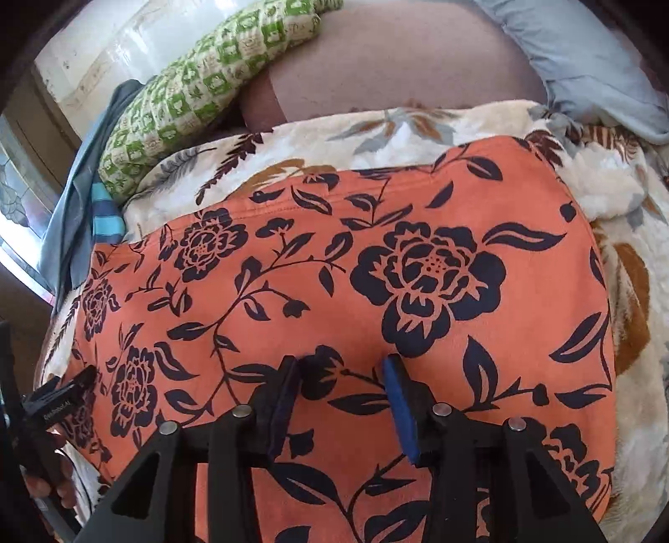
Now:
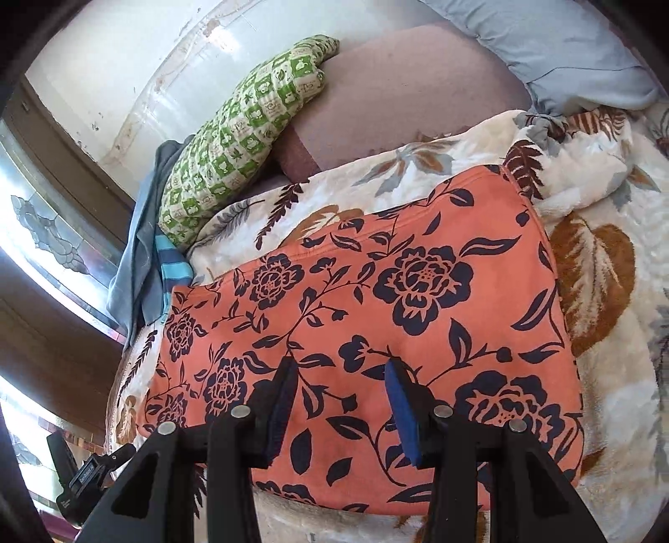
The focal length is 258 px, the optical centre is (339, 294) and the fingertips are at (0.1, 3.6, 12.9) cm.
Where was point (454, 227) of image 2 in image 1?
[473, 204]
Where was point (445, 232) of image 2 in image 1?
[459, 209]
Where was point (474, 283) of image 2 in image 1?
[505, 287]
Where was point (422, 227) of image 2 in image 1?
[425, 197]
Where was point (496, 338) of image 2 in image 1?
[530, 371]
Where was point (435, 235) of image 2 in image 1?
[445, 210]
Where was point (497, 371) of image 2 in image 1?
[534, 418]
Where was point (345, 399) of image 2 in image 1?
[296, 437]
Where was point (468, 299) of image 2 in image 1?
[495, 310]
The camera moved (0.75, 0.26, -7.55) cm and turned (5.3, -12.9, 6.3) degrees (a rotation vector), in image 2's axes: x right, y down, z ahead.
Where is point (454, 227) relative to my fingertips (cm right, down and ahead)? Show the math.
Same point in image 1: (473, 204)
Lens distortion: significant, but it mostly cancels in the depth
With the camera's turn undone = (473, 204) rotated by (-5.3, 12.9, -6.3) degrees = (540, 199)
Parallax in x = 540 - 454 = 86 px
Pixels from centre = 540 - 339 = 201 px
Depth = (focal length * move right - pixels from centre * move ahead) / parallax = (258 * 0.75 - 201 * (-7.55)) / 86 = (193.5 - (-1517.55)) / 86 = 1711.05 / 86 = 19.9 cm
Right of the camera ≈ 9.8 cm
Down from the camera ≈ -5.7 cm
From the fingertips = (right, down, depth) - fingertips = (9.8, -5.7, 19.9) - (0.1, 3.6, 12.9) = (9.7, -9.3, 7.0) cm
Would the fingertips close on that exact spot? no
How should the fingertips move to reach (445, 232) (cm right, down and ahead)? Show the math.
Same point in image 1: (459, 209)
Lens distortion: significant, but it mostly cancels in the depth
With the camera's turn undone = (459, 209) rotated by (-5.3, 12.9, -6.3) degrees = (523, 208)
Parallax in x = 523 - 445 = 78 px
Pixels from centre = 523 - 339 = 184 px
Depth = (focal length * move right - pixels from centre * move ahead) / parallax = (258 * 0.75 - 184 * (-7.55)) / 78 = (193.5 - (-1389.2)) / 78 = 1582.7 / 78 = 20.3 cm
Right of the camera ≈ 9.0 cm
Down from the camera ≈ -5.3 cm
From the fingertips = (right, down, depth) - fingertips = (9.0, -5.3, 20.3) - (0.1, 3.6, 12.9) = (8.9, -8.9, 7.4) cm
Would the fingertips close on that exact spot? no
